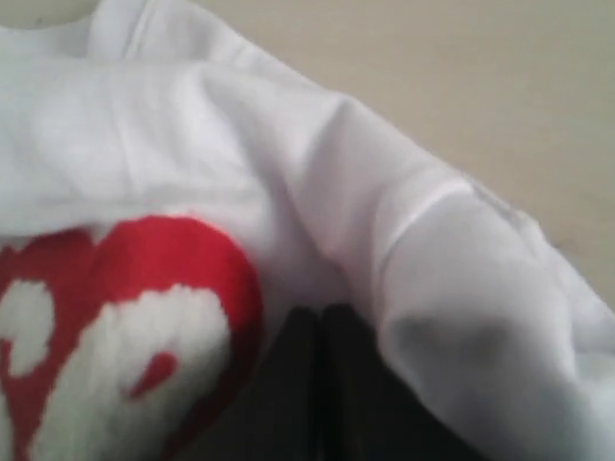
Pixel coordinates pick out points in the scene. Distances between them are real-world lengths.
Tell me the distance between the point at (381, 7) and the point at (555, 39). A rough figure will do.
That's roughly 5 centimeters.
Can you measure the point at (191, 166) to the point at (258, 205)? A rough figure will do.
Just about 2 centimeters.
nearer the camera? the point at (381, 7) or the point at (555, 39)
The point at (555, 39) is closer.
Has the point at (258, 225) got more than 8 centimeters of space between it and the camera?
yes
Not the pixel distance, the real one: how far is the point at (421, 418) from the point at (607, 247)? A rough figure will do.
Around 7 centimeters, point to point.
